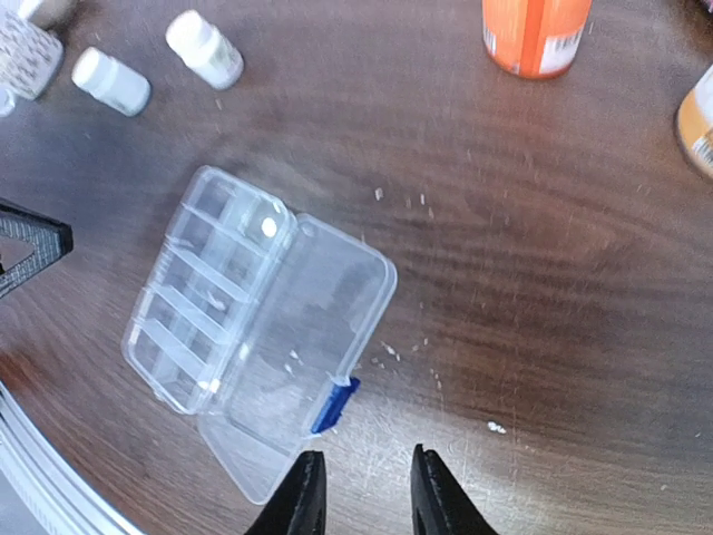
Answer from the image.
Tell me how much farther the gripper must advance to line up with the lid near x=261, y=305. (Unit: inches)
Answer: 4.2
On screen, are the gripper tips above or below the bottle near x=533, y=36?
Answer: below
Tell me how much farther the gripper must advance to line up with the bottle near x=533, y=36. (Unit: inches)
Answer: 4.1
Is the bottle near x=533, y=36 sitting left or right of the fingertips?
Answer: right
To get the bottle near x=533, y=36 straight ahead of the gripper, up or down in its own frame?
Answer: up
